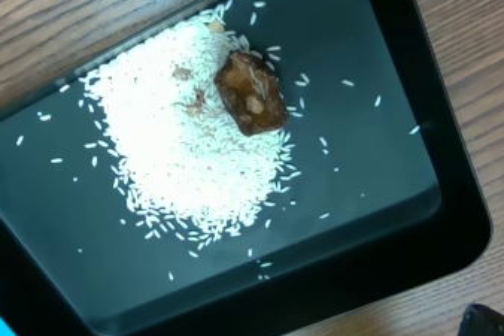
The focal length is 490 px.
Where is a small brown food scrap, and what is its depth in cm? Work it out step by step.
Position in the image: (248, 84)
Edge pixels: (231, 52), (270, 131)
Apparent span = √((270 - 231)² + (131 - 52)²) = 88 px
True span ≈ 4.4 cm
Depth = focal length · true span / apparent span = 490 · 4.4 / 88 = 24.5 cm
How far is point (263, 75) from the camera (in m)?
0.24
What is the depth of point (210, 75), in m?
0.26
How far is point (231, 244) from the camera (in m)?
0.30
